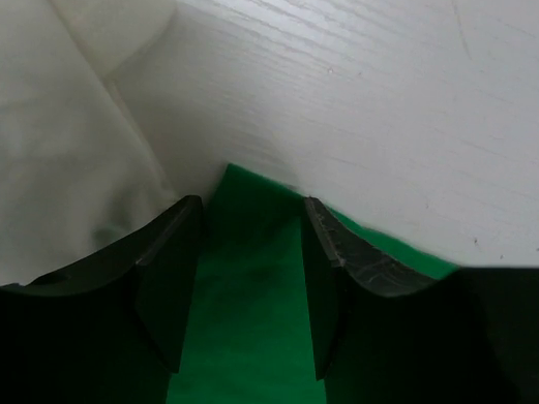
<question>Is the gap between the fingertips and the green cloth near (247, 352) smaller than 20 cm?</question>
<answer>Yes</answer>
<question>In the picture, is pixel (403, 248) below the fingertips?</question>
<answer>Yes</answer>
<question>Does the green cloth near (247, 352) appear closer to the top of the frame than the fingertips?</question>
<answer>No</answer>
